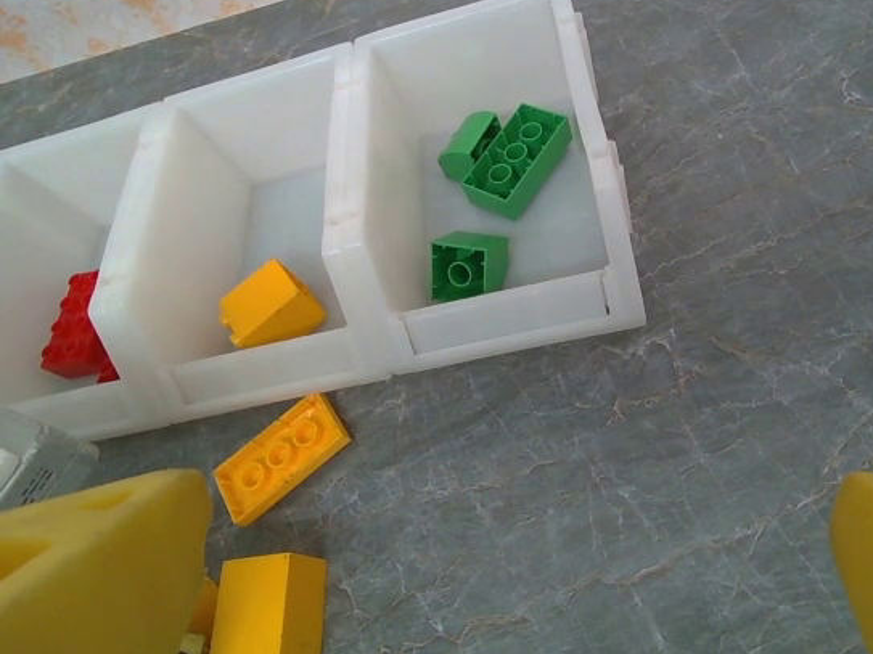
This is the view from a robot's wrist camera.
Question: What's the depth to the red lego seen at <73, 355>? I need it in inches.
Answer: Its depth is about 14 inches.

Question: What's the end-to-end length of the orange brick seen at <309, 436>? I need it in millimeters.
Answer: That's around 67 millimeters.

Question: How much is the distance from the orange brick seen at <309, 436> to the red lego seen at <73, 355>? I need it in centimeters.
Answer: Roughly 16 centimeters in a straight line.

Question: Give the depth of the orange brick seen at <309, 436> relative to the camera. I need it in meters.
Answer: Looks like 0.31 meters.

